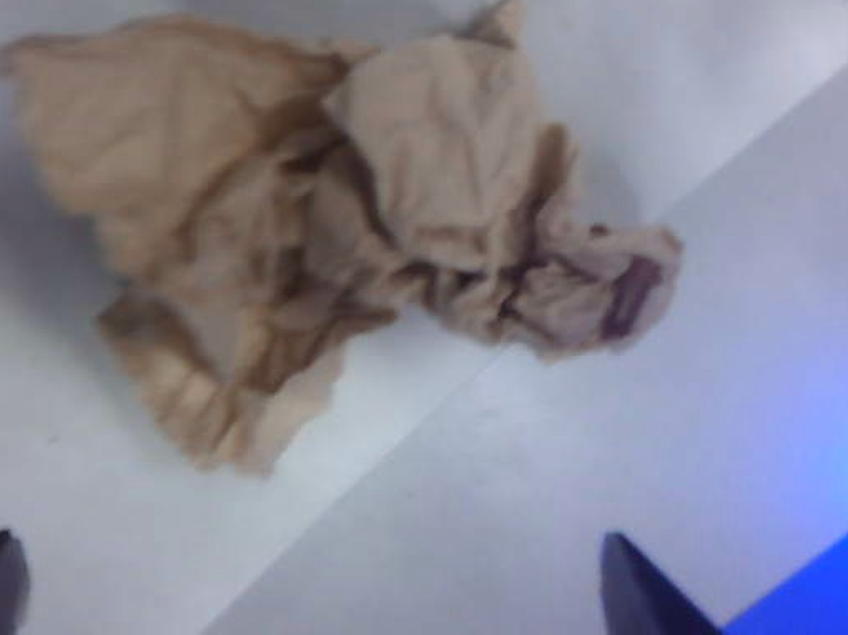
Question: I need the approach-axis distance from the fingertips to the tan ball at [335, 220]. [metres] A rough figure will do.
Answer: 0.05 m

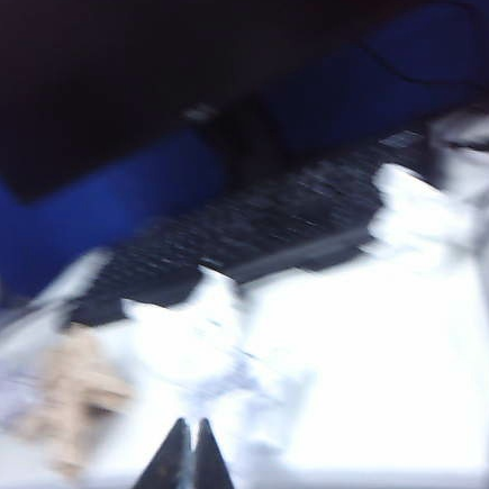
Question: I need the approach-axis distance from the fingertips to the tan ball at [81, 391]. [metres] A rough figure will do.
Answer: 0.19 m

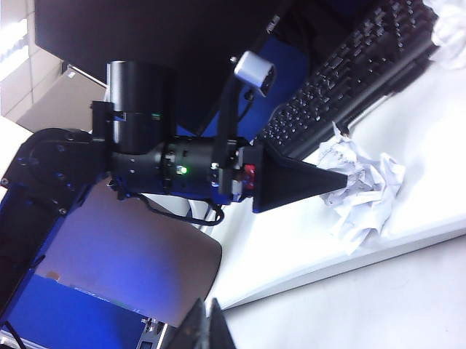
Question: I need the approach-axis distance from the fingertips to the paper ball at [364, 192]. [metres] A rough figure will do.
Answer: 0.16 m

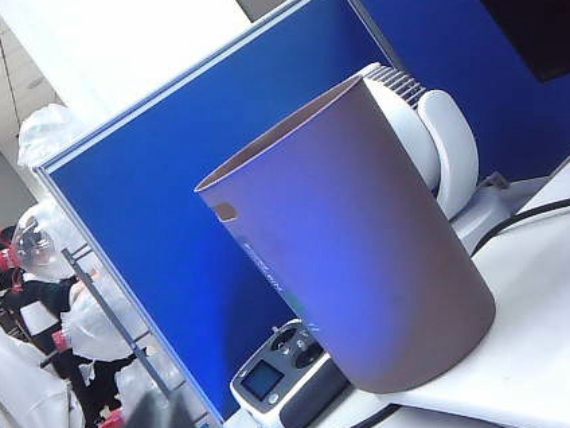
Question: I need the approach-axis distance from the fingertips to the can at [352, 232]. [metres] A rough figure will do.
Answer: 0.35 m

